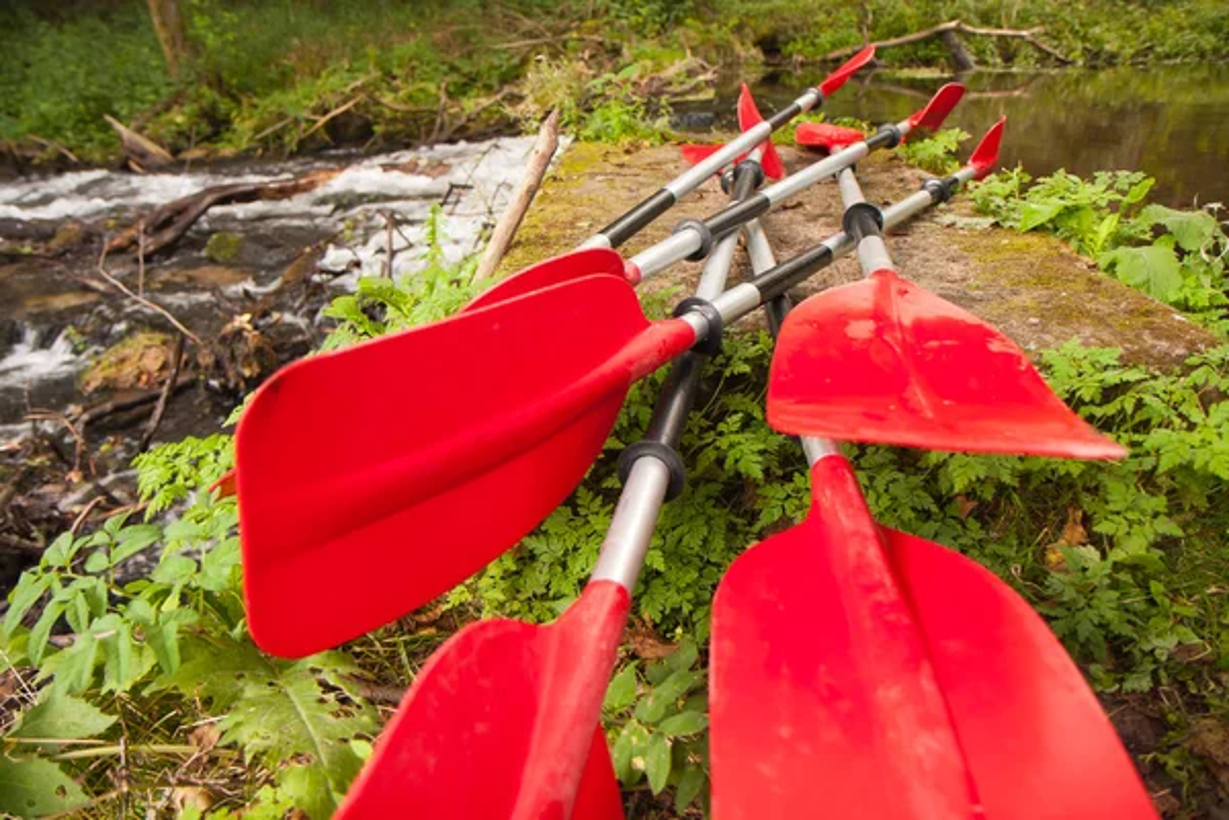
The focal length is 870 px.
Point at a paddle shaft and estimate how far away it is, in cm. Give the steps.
Position in the image: (666, 427)
Edge pixels: (617, 583), (756, 152)
Size in the image = sqrt((756 - 617)^2 + (583 - 152)^2) = 453 px
Real size ≈ 63.4 cm
Distance from the camera = focal length * real size / size in the image = 870 * 63.4 / 453 = 121.8 cm
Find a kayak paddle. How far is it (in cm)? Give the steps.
Position in the image: (451, 441)
Edge pixels: (248, 558), (955, 177)
Size in the image = sqrt((955 - 248)^2 + (558 - 177)^2) = 803 px
Real size ≈ 100.3 cm
Distance from the camera = focal length * real size / size in the image = 870 * 100.3 / 803 = 108.7 cm
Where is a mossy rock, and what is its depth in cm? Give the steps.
Position in the image: (130, 363)
Edge pixels: (82, 384), (171, 347)
Size in the image = sqrt((171 - 82)^2 + (384 - 347)^2) = 96 px
Real size ≈ 31.0 cm
Distance from the camera = focal length * real size / size in the image = 870 * 31.0 / 96 = 280.9 cm
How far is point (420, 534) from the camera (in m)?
1.098
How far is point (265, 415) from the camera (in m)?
0.924
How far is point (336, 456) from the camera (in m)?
0.999
